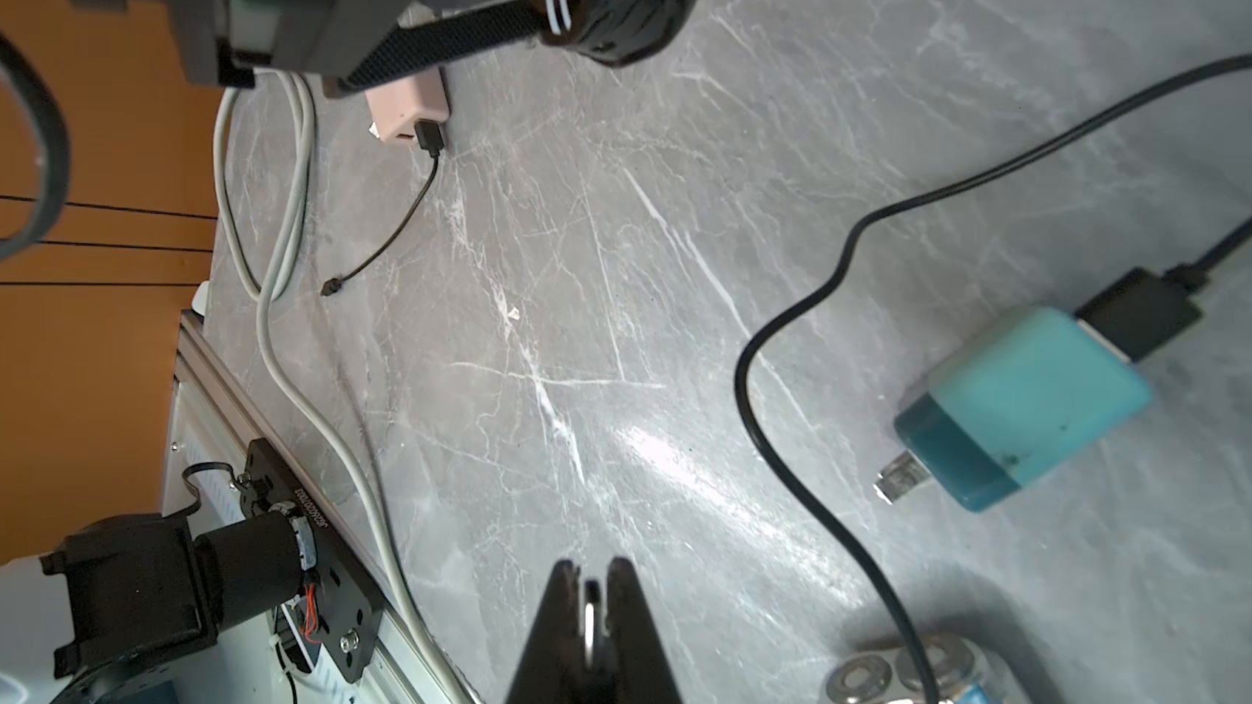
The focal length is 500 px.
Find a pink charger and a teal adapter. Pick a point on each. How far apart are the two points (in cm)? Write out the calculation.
Pink charger: pixel (409, 100), depth ≈ 26.9 cm
Teal adapter: pixel (1040, 384), depth ≈ 11.3 cm
Offset in the image plane ≈ 23.3 cm
Depth offset = 26.9 - 11.3 = 15.6 cm
Straight-line distance = √(offset in the image plane² + depth offset²) = √(23.3² + 15.6²) = 28.0 cm
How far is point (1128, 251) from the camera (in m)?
0.133
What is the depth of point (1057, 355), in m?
0.112
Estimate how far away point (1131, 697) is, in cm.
13.4
